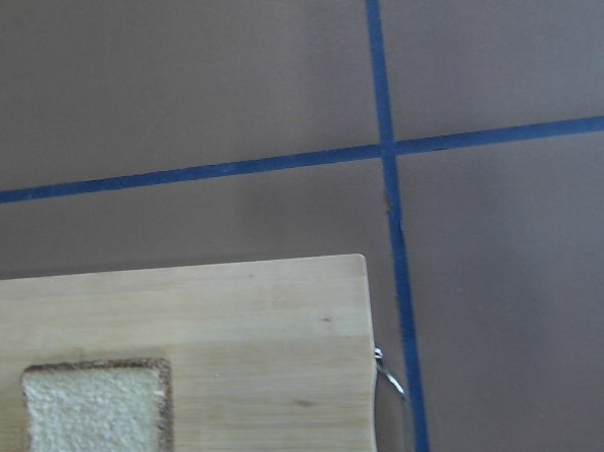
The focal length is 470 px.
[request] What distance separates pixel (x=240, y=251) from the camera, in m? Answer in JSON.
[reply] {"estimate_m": 0.357}
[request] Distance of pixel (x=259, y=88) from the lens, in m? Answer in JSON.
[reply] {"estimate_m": 0.370}
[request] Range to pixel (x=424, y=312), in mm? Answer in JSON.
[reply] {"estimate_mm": 334}
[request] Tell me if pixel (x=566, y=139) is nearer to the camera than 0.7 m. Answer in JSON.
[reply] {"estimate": true}
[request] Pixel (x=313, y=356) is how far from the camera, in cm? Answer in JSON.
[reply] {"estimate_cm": 33.0}
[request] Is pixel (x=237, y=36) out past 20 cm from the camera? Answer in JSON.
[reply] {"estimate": true}
